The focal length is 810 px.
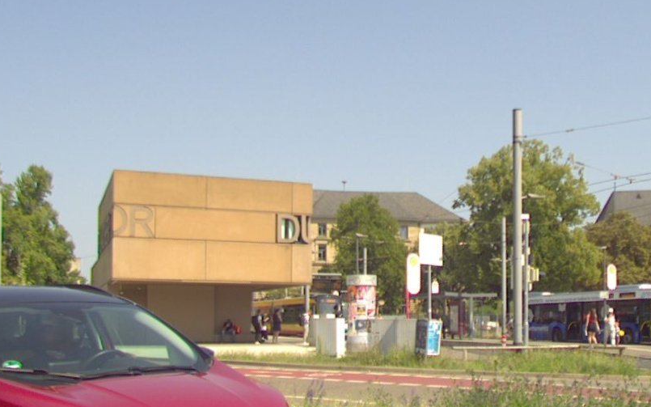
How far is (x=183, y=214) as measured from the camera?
36.7 metres

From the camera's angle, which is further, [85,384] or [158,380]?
[158,380]

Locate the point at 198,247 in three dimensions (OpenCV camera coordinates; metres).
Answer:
(-5.72, 1.96, 36.74)

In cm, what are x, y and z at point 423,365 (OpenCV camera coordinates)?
(245, 394, 1990)

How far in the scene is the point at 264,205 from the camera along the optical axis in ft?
125

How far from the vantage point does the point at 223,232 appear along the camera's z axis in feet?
122

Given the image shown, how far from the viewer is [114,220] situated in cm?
3572

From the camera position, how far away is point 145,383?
398 centimetres

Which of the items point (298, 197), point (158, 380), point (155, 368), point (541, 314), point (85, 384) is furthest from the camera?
point (541, 314)

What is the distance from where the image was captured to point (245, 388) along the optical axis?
4.21 metres

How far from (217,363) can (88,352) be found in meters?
1.25

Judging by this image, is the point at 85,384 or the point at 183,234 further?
the point at 183,234

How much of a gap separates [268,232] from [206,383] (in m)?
33.8

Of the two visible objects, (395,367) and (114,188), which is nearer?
(395,367)

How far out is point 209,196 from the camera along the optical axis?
37.1 metres

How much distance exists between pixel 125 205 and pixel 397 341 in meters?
18.0

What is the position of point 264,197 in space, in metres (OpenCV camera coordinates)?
(-2.85, -0.24, 37.99)

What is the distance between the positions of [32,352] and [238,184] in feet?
105

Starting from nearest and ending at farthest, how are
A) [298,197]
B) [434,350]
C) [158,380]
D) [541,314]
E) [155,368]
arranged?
[158,380] → [155,368] → [434,350] → [298,197] → [541,314]

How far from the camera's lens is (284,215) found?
38.3m

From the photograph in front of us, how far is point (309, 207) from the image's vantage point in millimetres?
38616

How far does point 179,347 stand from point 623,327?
37.3m

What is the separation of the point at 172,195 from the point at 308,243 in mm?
6595
